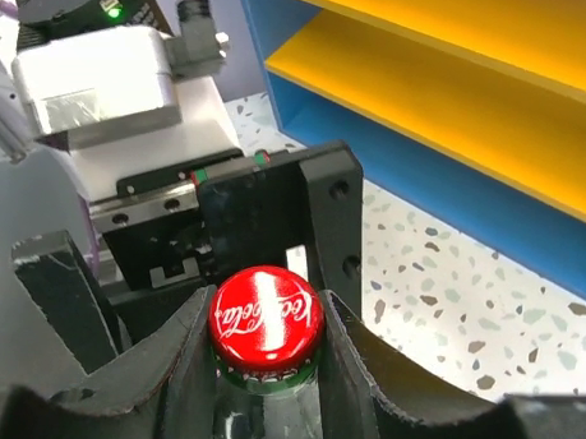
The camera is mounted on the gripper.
camera distance pixel (x=564, y=301) minus pixel (x=134, y=152): 0.395 m
camera distance pixel (x=184, y=155) minus pixel (x=335, y=365): 0.100 m
camera distance pixel (x=222, y=241) minus pixel (x=86, y=138): 0.043 m
pixel (x=402, y=184) z-depth: 0.697 m
